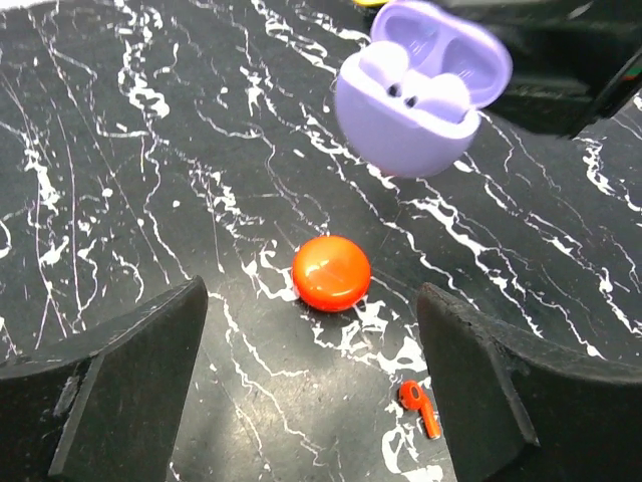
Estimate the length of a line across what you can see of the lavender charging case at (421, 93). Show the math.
True size ≈ 4.5 cm
Endpoints: (357, 53), (477, 128)
Size in the image = √((477 - 357)² + (128 - 53)²) = 142 px
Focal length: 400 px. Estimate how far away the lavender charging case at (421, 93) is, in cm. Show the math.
Depth = focal length × true size / size in the image = 400 × 4.5 / 142 = 12.7 cm
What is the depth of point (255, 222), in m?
0.28
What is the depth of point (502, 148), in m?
0.34
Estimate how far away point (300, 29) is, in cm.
40.3
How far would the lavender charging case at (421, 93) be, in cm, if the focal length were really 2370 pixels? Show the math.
Depth = focal length × true size / size in the image = 2370 × 4.5 / 142 = 75.1 cm
